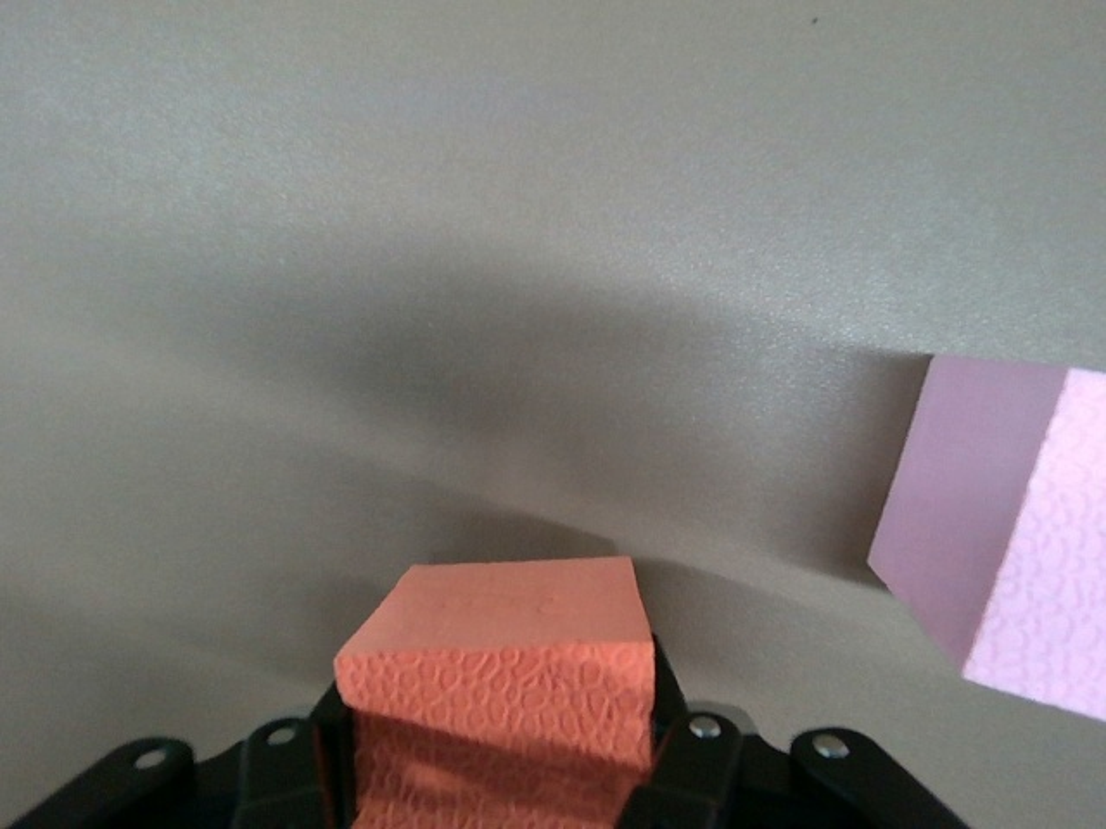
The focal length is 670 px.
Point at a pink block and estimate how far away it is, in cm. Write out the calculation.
Position in the image: (989, 544)
Edge pixels: (987, 361), (987, 684)
Span in pixels = 684 - 361 = 323 px
Real span: about 6.6 cm
Depth = focal length * real span / span in pixels = 670 * 6.6 / 323 = 13.7 cm
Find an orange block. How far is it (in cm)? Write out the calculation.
Position in the image: (496, 681)
Edge pixels: (343, 698), (652, 690)
Span in pixels = sqrt((652 - 343)^2 + (698 - 690)^2) = 309 px
Real span: about 5.8 cm
Depth = focal length * real span / span in pixels = 670 * 5.8 / 309 = 12.6 cm
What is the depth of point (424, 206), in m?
0.185
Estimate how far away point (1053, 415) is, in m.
0.115
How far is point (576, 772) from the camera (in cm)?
12.0
